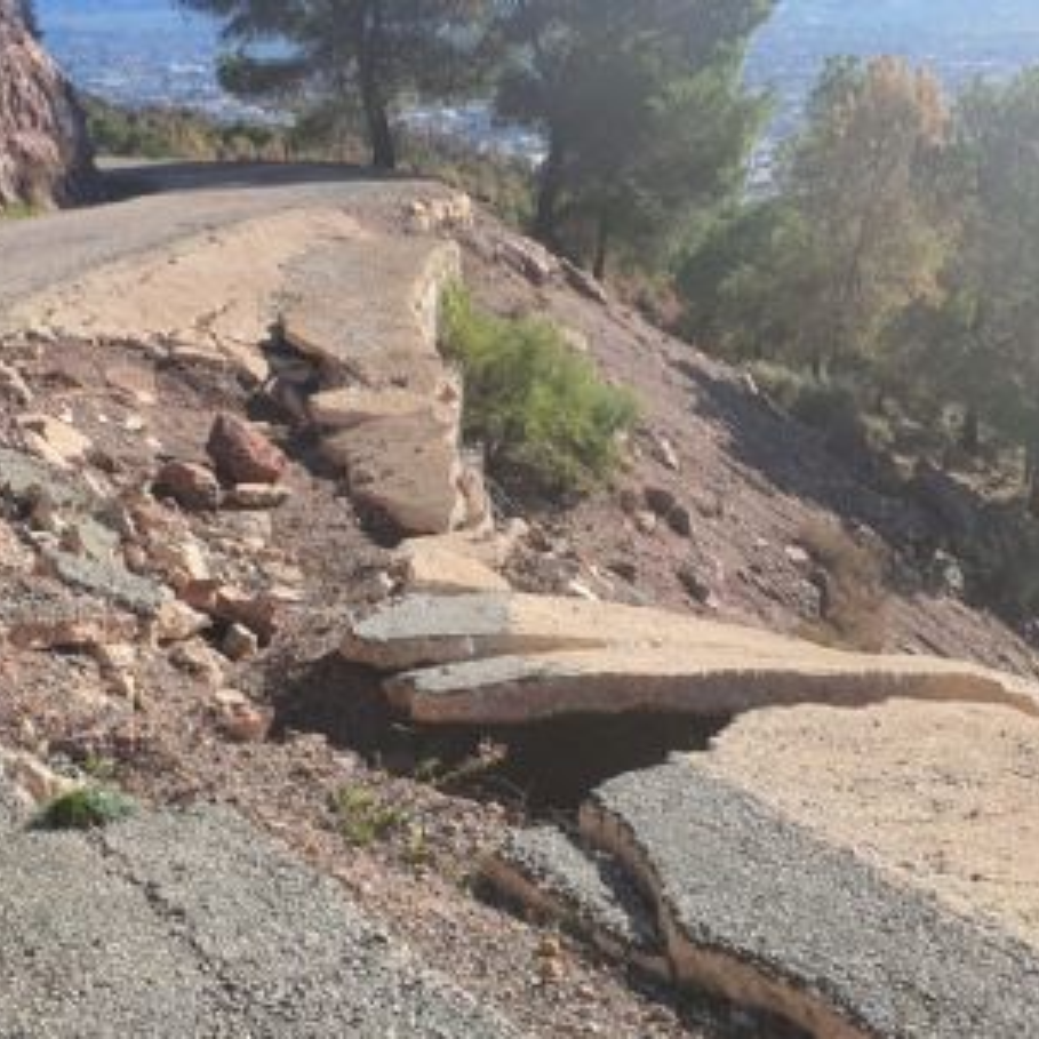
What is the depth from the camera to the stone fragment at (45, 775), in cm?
606.2
